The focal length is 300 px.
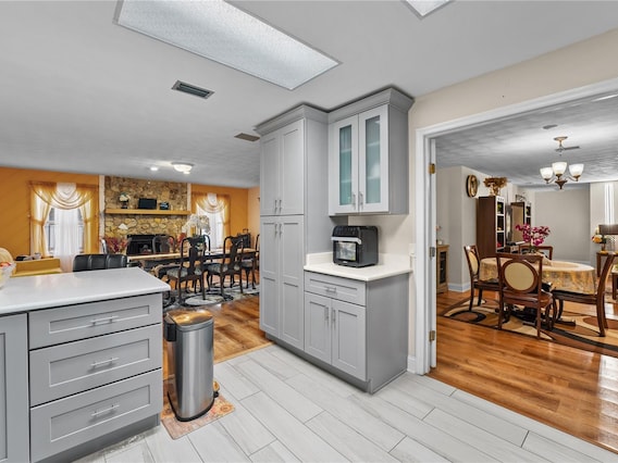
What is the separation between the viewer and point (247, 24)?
5.49ft

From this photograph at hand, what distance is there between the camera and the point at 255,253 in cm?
659

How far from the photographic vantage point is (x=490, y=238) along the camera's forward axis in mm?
5918

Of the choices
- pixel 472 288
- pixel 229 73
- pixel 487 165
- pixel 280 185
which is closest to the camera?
pixel 229 73

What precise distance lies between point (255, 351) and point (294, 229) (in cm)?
131

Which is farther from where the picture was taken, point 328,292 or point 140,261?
point 140,261

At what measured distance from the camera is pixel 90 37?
177 cm

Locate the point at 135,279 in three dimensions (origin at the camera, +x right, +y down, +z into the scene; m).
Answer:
(-1.18, 0.33, 2.04)

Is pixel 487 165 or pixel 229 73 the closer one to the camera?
pixel 229 73

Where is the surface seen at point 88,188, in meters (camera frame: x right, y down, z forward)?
(-5.15, -1.00, 7.01)

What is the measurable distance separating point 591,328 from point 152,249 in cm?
842

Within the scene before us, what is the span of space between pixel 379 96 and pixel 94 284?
2491 mm

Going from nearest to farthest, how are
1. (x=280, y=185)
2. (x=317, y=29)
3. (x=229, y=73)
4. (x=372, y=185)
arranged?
1. (x=317, y=29)
2. (x=229, y=73)
3. (x=372, y=185)
4. (x=280, y=185)

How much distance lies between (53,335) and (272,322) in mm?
1912

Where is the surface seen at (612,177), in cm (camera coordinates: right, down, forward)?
(722, -128, 699)

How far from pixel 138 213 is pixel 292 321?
6.45m

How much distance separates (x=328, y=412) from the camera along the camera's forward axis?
2.05 m

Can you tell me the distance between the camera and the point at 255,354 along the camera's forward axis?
2.96 m

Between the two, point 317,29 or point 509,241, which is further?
point 509,241

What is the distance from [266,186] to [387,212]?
142cm

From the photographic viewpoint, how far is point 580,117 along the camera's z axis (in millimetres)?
3159

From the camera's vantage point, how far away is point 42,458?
4.93 ft

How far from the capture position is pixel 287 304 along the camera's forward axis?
2952 mm
